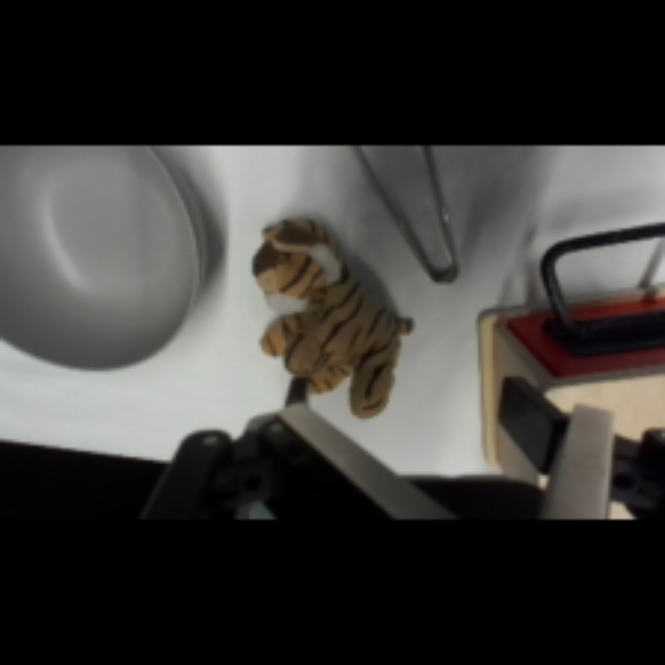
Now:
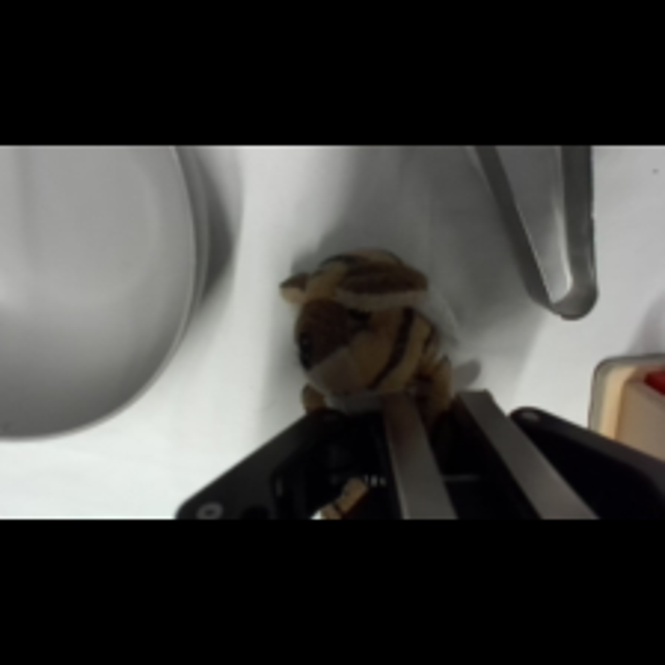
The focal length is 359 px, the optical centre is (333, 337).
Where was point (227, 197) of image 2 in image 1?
[215, 214]
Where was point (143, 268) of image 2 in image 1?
[166, 263]
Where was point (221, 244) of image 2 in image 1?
[214, 245]
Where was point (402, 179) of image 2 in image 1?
[327, 197]
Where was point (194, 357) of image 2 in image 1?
[203, 321]
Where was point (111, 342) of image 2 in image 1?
[149, 313]
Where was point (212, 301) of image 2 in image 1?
[211, 282]
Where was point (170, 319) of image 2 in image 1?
[185, 295]
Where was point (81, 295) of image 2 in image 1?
[127, 282]
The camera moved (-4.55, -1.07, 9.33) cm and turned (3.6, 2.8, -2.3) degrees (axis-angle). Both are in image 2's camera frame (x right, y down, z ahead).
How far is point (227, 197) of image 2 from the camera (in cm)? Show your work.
Same point in image 1: (215, 214)
Lens distortion: small
Without the rotation = (215, 214) rotated by (-3.6, -2.8, 2.3) degrees = (202, 232)
Parallax in y = 232 - 197 = 35 px
Pixels from centre = 232 - 337 = -105 px
Depth = (focal length · move down - pixels from centre · move ahead) / parallax = (359 · (-1.07) - (-105) · 9.33) / 35 = (-384.13 - (-979.65)) / 35 = 595.52 / 35 = 17.0 cm
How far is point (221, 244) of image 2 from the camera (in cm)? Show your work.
Same point in image 1: (214, 245)
Lens distortion: small
Without the rotation = (214, 245) rotated by (-3.6, -2.8, 2.3) degrees = (199, 262)
Parallax in x = 199 - 221 = -22 px
Pixels from centre = 199 - 333 = -134 px
Depth = (focal length · move right - pixels from centre · move ahead) / parallax = (359 · (-4.55) - (-134) · 9.33) / (-22) = (-1633.45 - (-1250.22)) / (-22) = -383.23 / (-22) = 17.4 cm
